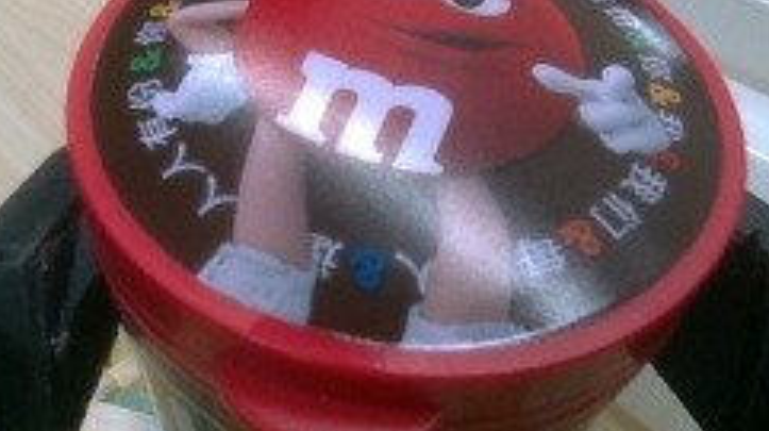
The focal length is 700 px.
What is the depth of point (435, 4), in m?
0.079
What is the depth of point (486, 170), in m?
0.063
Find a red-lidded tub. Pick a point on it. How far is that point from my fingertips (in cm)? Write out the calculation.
Where the fingertips would meet: pixel (353, 164), depth ~ 11.2 cm
Red-lidded tub: pixel (406, 132), depth ~ 6.5 cm
Ahead = object depth - fingertip depth = 6.5 - 11.2 = -4.7 cm
Right of the fingertips ~ 0.1 cm
Down from the fingertips ~ -0.6 cm
Distance = sqrt(ahead**2 + right**2 + down**2) = sqrt((-4.7)**2 + 0.1**2 + (-0.6)**2) = 4.7 cm
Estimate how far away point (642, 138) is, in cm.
6.7
